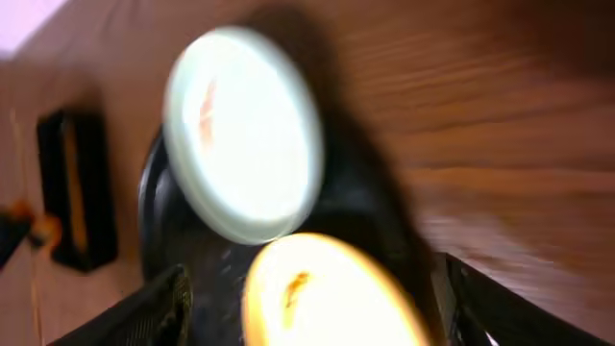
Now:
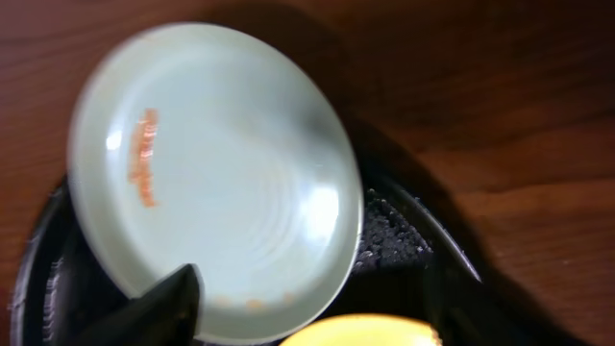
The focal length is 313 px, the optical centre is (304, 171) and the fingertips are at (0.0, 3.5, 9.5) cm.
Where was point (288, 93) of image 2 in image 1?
[281, 87]
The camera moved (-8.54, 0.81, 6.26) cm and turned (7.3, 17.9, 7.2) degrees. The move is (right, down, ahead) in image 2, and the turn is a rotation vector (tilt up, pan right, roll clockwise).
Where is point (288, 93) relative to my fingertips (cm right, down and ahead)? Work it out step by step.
Same point in image 1: (281, 87)
Lens distortion: small
Without the rotation = (281, 87) rotated by (-7.3, -17.9, -7.2) degrees = (170, 134)
Shift in x = 170 - 288 = -118 px
Pixels from centre = 170 - 304 = -134 px
Depth = (focal length * move right - pixels from centre * move ahead) / shift = (313 * (-8.54) - (-134) * 6.26) / (-118) = (-2673.02 - (-838.84)) / (-118) = -1834.18 / (-118) = 15.5 cm
Right of the camera = (x - centre x) * depth / focal length = (288 - 304) * 15.5 / 313 = -0.8 cm
Down from the camera = (y - centre y) * depth / focal length = (93 - 171) * 15.5 / 313 = -3.9 cm
From the fingertips = (right, down, depth) - fingertips = (-0.8, -3.9, 15.5) - (0.0, 3.5, 9.5) = (-0.8, -7.4, 6.0) cm
Is that point where the fingertips would close? no
